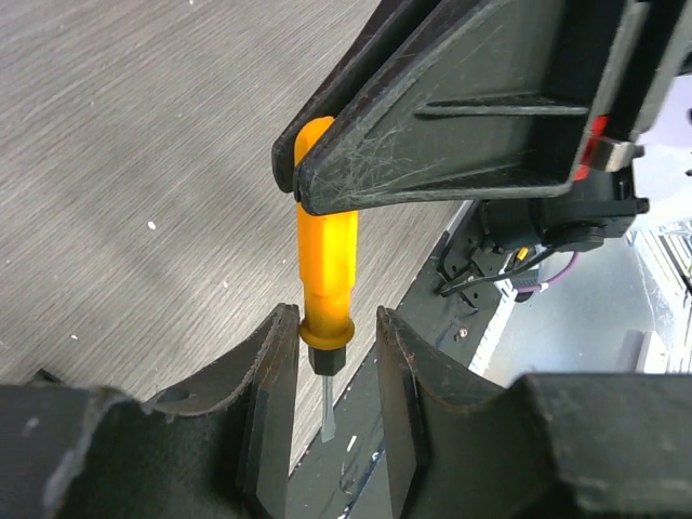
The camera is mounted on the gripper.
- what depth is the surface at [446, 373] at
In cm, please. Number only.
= 8.4
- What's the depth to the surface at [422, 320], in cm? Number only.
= 40.0
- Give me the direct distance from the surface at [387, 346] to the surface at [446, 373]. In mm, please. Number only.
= 23
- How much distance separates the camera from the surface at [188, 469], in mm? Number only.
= 48
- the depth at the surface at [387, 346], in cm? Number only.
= 10.4
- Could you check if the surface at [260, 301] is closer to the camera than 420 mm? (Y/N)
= Y.
